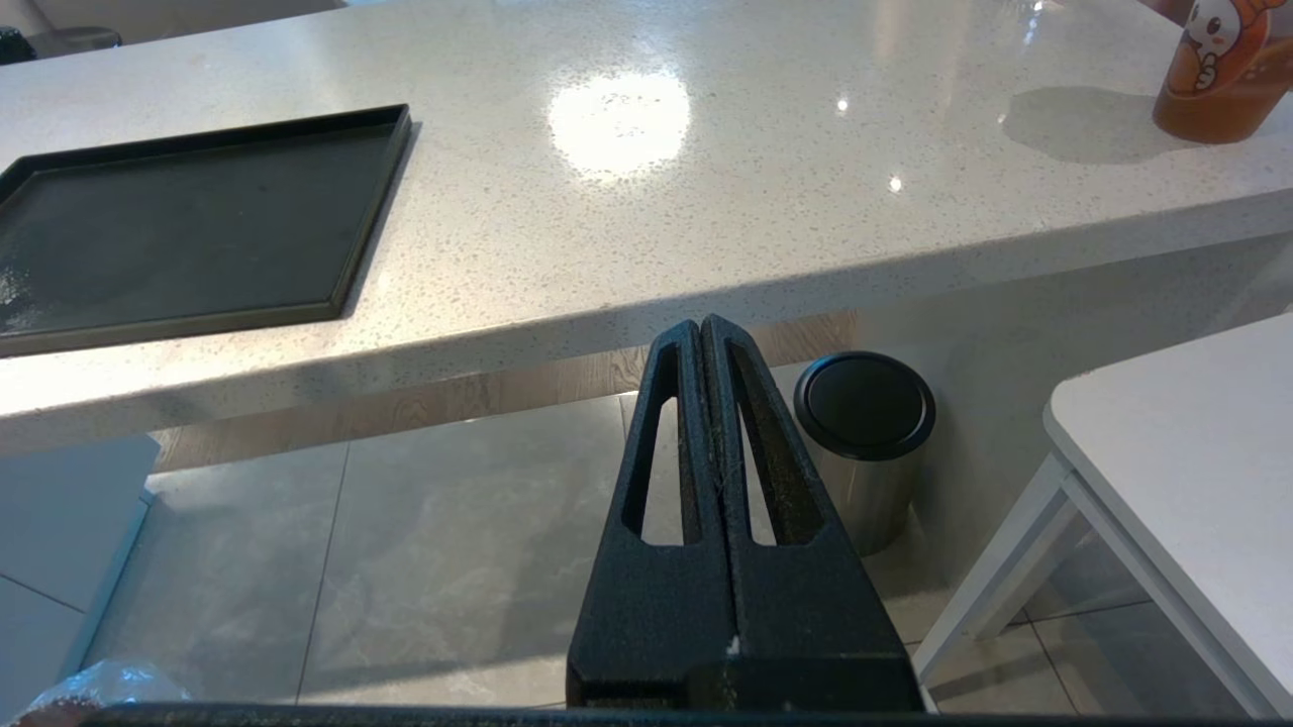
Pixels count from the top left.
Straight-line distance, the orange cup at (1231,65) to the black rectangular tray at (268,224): 65.3 cm.
